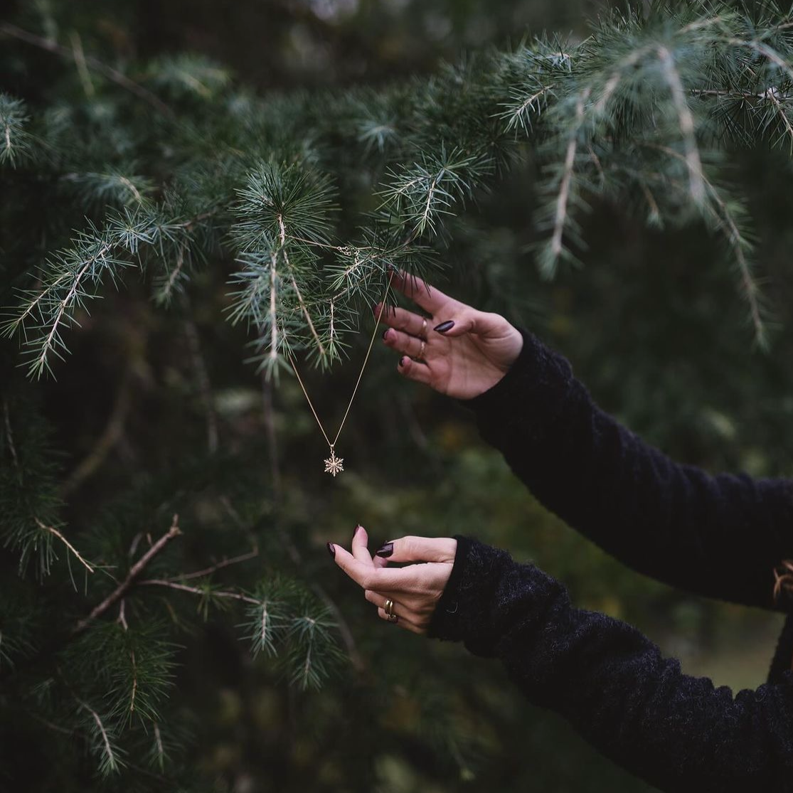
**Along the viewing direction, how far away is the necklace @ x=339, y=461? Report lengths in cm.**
Roughly 90.1 centimeters from the viewpoint.

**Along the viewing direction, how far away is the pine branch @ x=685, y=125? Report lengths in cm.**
Roughly 71.9 centimeters from the viewpoint.

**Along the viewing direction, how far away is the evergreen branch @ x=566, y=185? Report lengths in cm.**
Roughly 87.0 centimeters from the viewpoint.

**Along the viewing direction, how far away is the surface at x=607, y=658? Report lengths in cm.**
Roughly 97.4 centimeters from the viewpoint.

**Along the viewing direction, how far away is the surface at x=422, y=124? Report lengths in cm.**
Roughly 108.2 centimeters from the viewpoint.

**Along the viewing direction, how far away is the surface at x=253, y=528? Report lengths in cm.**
Roughly 122.2 centimeters from the viewpoint.

